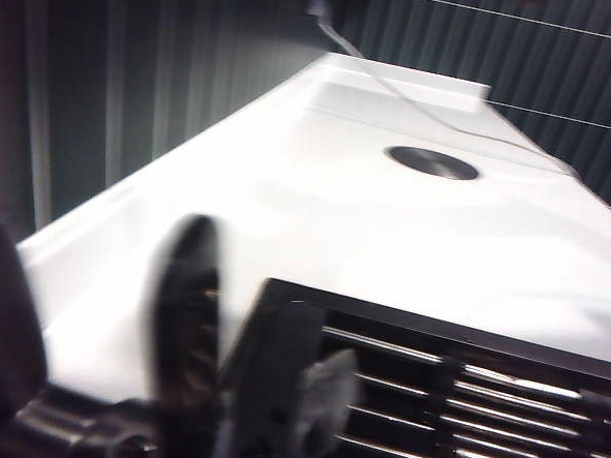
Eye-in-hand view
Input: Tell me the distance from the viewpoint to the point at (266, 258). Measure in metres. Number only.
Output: 0.401
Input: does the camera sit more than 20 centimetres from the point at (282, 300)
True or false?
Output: True
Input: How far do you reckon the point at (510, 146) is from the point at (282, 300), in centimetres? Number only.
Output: 84.3
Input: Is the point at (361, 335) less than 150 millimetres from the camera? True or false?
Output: False
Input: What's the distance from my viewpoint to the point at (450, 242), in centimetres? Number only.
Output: 51.2
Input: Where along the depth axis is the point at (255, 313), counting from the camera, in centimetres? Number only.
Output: 31.7
